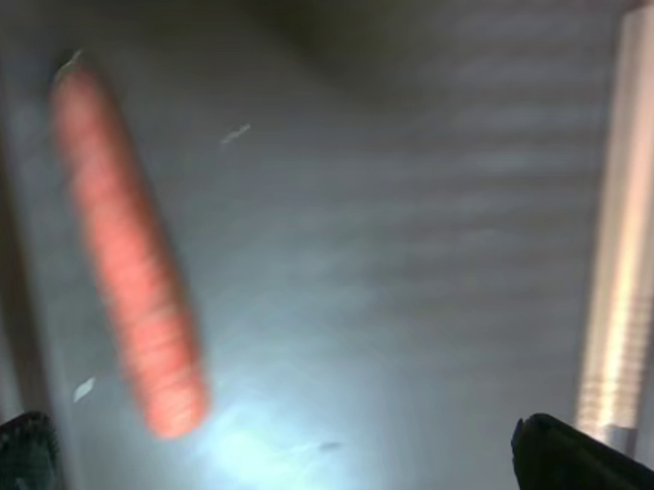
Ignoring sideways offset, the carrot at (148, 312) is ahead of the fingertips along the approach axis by 7.5 centimeters.
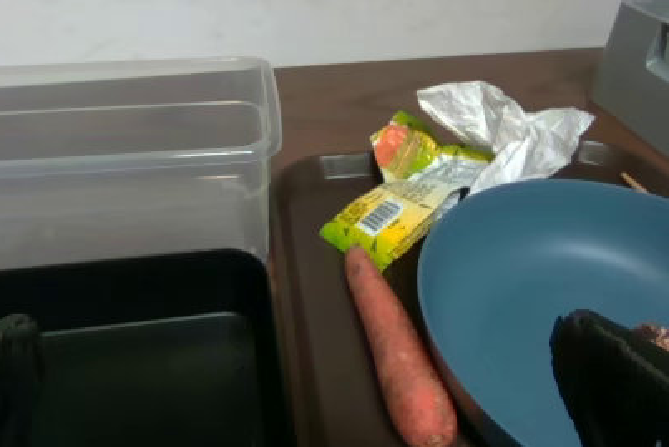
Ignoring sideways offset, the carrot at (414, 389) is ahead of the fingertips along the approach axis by 9.6 centimeters.
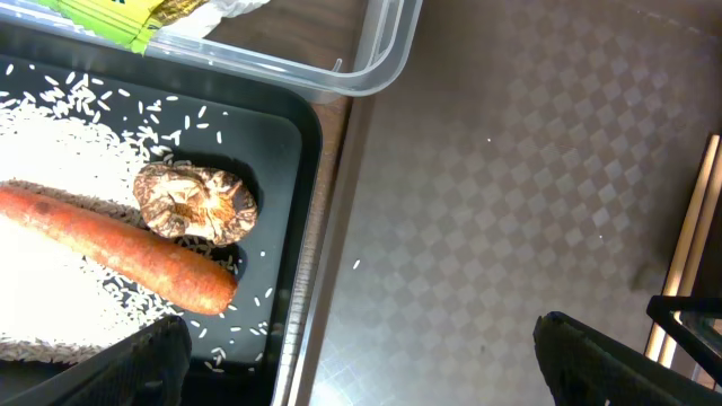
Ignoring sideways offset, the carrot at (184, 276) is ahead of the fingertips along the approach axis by 8.3 centimeters.
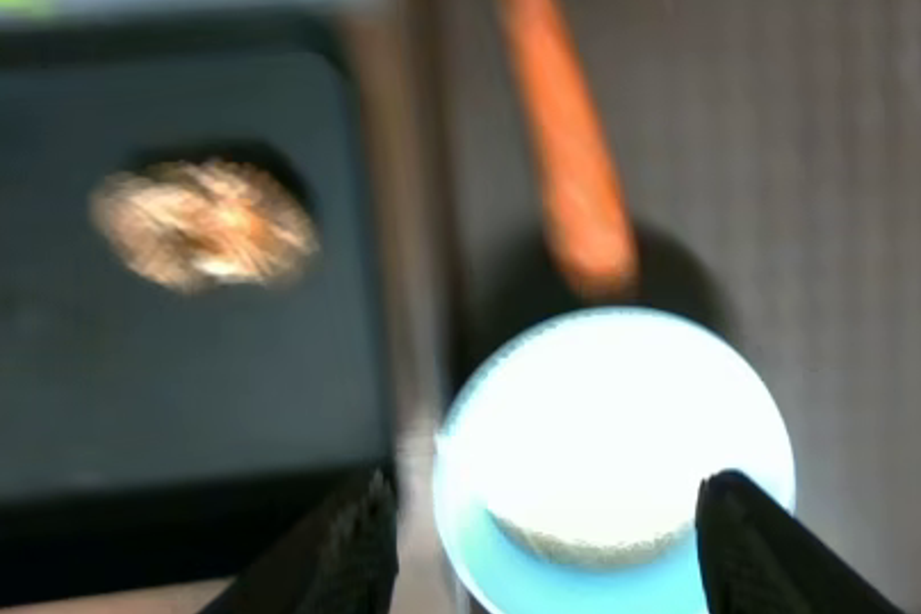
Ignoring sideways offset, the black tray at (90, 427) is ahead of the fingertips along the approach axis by 14.5 centimeters.
